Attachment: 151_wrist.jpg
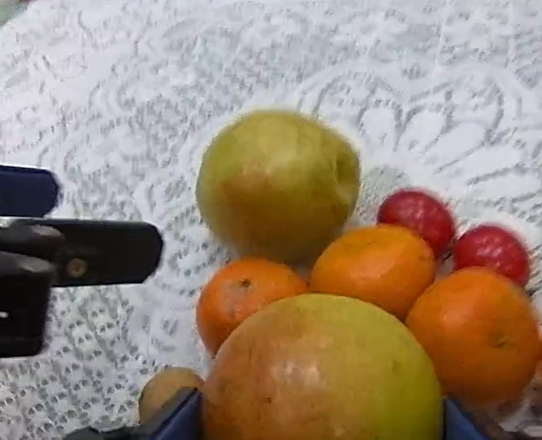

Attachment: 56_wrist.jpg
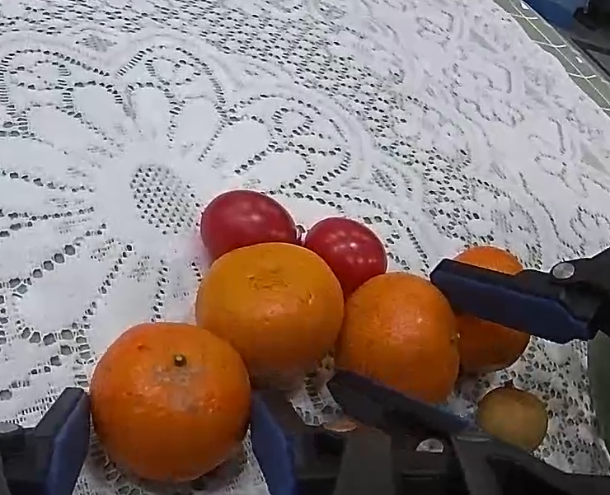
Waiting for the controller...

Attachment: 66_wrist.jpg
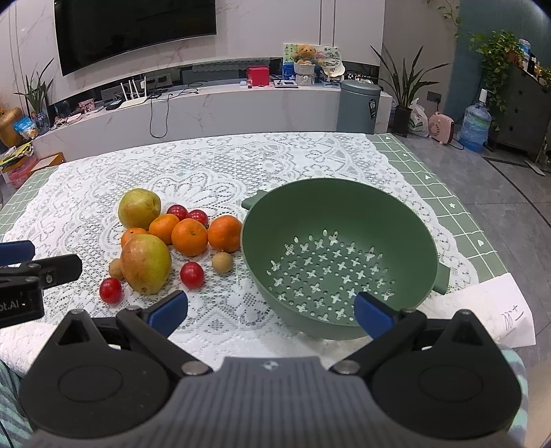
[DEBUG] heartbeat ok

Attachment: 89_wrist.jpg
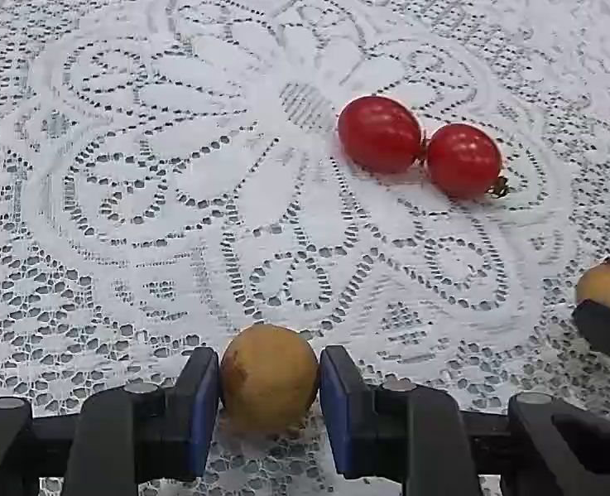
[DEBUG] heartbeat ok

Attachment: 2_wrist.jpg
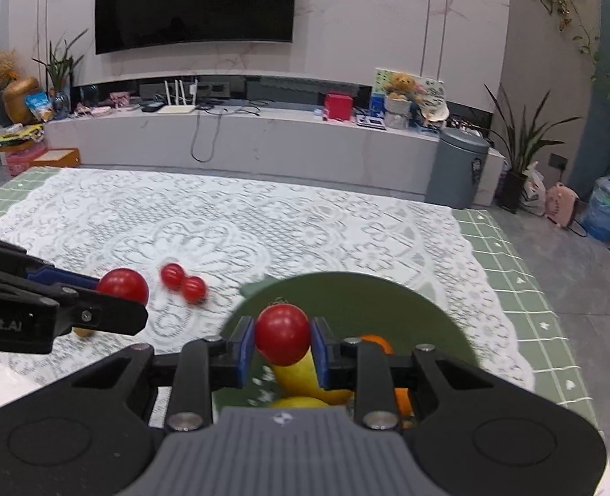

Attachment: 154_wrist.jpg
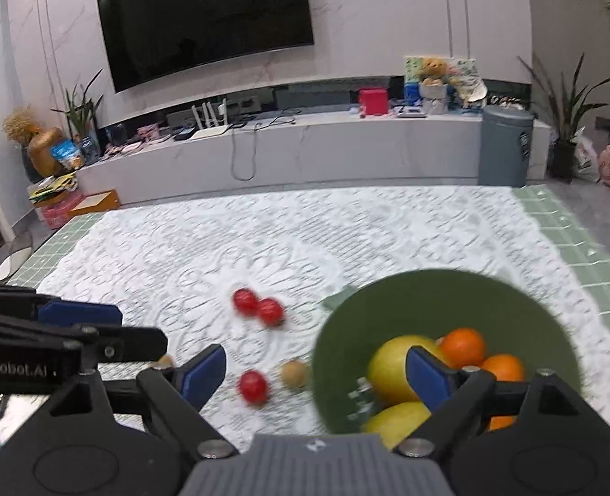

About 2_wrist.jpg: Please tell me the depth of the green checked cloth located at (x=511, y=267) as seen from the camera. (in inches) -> 18.7
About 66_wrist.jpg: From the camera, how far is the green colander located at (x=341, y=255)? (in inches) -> 12.9
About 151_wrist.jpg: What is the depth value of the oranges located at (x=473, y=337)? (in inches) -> 6.9
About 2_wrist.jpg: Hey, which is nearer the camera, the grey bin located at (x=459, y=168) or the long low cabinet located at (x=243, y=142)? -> grey bin
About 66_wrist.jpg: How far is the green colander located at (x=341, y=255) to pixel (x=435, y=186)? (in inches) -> 12.2
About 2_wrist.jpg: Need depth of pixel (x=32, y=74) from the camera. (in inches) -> 61.5
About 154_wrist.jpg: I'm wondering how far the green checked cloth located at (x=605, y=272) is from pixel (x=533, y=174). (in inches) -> 56.9
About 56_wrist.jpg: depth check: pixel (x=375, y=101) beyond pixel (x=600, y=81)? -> No.
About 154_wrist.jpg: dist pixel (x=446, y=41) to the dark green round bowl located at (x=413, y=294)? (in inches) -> 68.3
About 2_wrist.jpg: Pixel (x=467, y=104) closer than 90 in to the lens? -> Yes.
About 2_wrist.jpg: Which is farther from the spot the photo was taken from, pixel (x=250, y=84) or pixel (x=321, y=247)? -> pixel (x=250, y=84)
